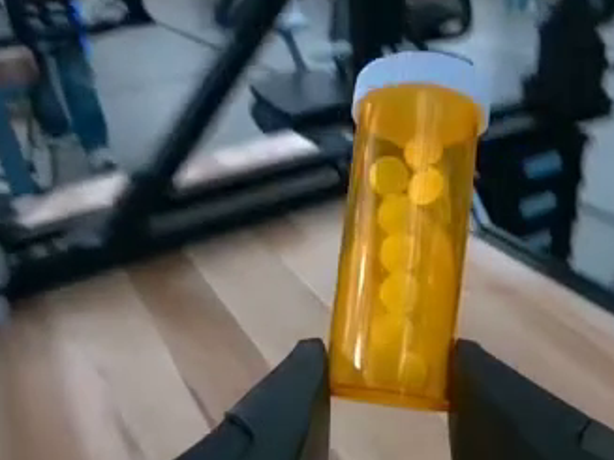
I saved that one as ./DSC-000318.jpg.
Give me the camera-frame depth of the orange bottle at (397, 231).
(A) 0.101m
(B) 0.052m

A

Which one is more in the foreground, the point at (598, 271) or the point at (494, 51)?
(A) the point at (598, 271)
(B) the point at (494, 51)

A

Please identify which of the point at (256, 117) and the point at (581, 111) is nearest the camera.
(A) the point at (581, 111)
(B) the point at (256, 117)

A

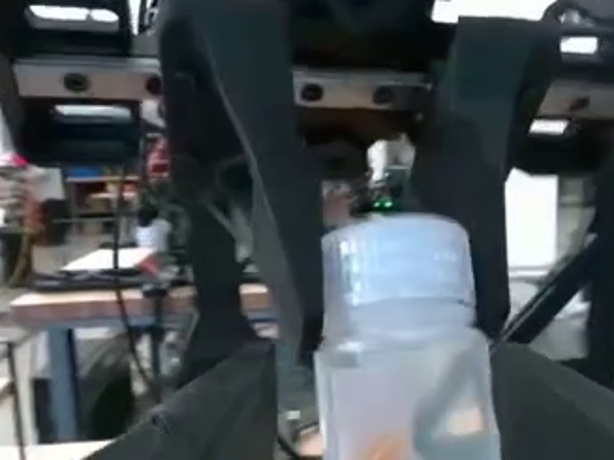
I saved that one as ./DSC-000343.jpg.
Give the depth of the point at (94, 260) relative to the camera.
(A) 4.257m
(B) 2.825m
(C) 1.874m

C

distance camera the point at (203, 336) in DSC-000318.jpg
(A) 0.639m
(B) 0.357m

B

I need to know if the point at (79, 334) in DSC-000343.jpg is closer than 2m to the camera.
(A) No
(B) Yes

B

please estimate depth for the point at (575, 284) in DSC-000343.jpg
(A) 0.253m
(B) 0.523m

B

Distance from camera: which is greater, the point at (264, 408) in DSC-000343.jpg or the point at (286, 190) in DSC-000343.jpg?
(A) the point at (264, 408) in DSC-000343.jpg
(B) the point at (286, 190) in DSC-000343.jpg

B

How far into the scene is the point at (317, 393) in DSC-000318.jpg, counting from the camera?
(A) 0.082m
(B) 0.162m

A

